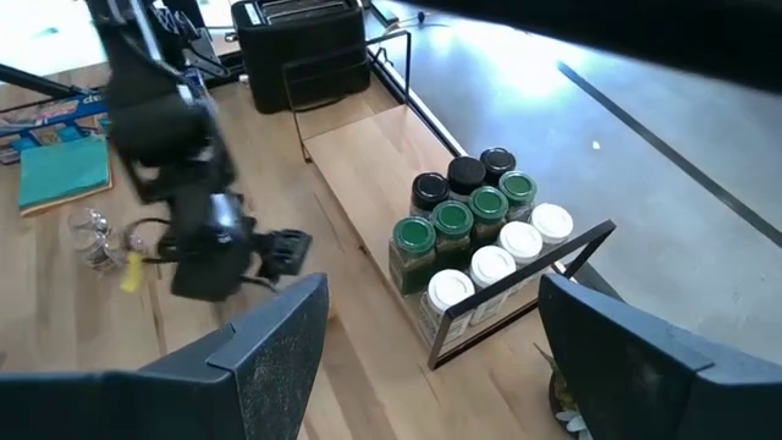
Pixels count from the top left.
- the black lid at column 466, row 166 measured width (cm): 4
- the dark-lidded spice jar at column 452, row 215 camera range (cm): 43
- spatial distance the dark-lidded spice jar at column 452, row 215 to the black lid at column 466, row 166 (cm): 7
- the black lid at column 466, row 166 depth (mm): 464
